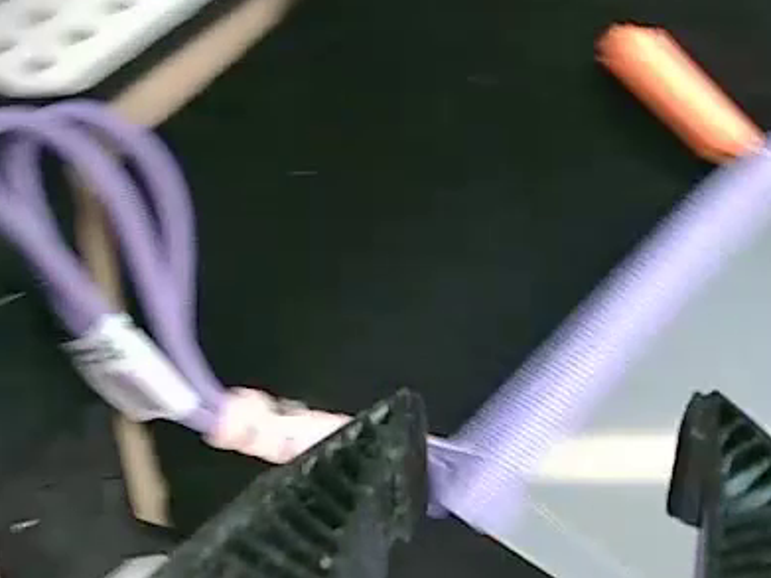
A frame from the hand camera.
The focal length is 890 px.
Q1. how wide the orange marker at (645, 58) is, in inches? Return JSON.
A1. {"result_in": 0.6}

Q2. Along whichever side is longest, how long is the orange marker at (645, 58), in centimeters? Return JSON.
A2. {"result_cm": 4.6}

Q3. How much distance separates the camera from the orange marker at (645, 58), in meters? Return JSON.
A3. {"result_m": 0.220}

